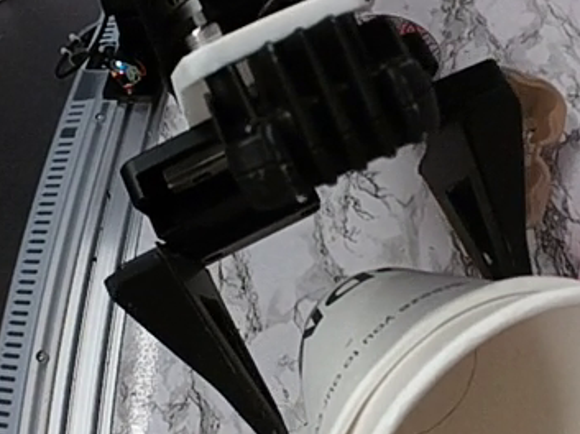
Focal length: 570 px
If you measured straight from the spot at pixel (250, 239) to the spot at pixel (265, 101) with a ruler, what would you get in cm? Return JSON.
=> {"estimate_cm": 12.2}
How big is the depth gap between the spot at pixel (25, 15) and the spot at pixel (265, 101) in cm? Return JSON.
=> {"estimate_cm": 63.6}
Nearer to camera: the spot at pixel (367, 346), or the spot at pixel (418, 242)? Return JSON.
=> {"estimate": "spot at pixel (367, 346)"}
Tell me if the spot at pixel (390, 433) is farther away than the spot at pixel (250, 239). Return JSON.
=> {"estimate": false}
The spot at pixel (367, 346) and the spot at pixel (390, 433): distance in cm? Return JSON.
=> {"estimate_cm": 2.6}
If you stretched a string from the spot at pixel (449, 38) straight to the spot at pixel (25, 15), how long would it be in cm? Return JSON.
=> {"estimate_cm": 58.6}
